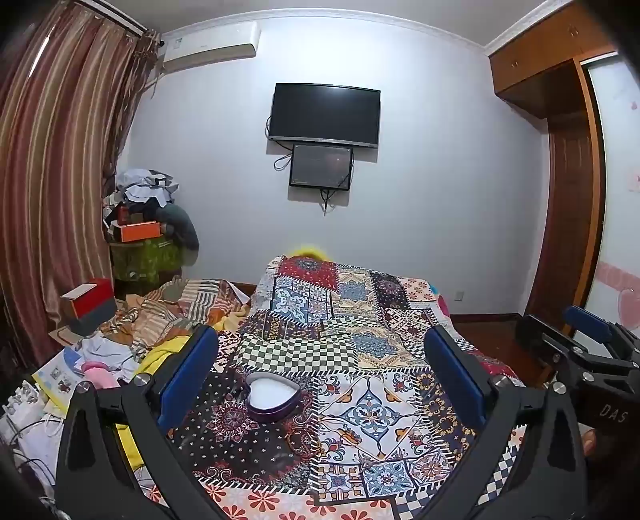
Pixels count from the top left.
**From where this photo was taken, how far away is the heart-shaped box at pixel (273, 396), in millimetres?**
Roughly 367 mm from the viewpoint.

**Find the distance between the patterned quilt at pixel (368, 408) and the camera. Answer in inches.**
The depth is 15.0 in.

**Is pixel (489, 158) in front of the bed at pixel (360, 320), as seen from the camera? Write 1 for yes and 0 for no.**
0

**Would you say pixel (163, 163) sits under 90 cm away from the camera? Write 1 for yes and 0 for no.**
0

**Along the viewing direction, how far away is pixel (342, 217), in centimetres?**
168.0 cm, roughly.

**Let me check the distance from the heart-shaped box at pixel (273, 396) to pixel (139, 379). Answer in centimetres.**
I'd say 36.3 cm.

